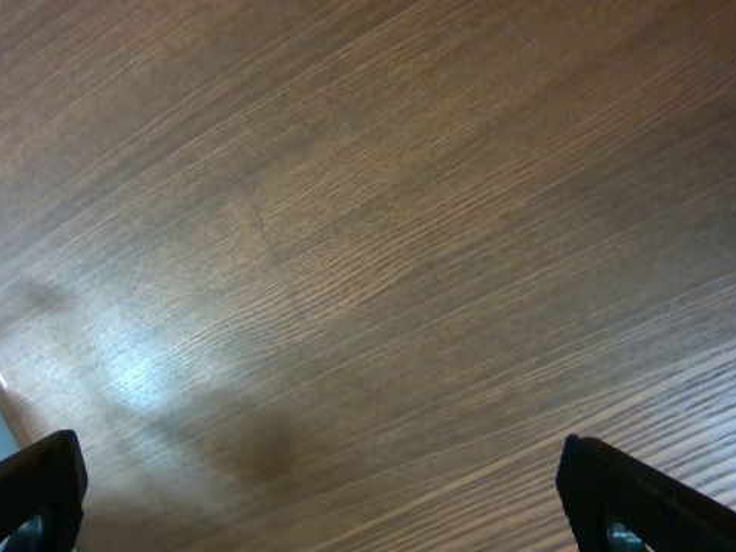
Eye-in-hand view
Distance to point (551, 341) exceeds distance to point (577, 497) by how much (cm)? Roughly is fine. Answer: ~20 cm.
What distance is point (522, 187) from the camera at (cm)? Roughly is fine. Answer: ~29 cm.
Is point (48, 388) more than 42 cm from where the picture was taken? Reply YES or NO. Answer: NO.
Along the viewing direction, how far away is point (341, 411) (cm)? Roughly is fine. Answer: ~31 cm.
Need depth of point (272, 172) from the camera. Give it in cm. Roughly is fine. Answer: ~31 cm.
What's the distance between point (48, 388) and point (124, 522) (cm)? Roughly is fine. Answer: ~11 cm.
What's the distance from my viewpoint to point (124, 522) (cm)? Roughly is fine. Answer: ~33 cm.
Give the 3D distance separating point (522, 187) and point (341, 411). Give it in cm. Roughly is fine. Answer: ~17 cm.
